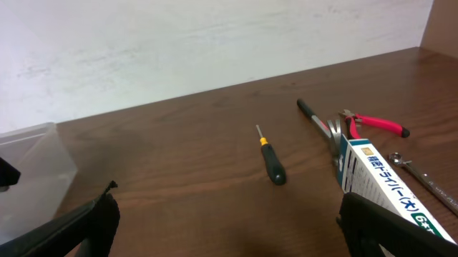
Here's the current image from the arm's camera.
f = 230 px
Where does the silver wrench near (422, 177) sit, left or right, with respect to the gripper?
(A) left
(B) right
B
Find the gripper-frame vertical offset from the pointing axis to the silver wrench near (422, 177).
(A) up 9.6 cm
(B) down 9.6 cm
B
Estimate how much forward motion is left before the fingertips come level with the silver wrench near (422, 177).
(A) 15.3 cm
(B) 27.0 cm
A
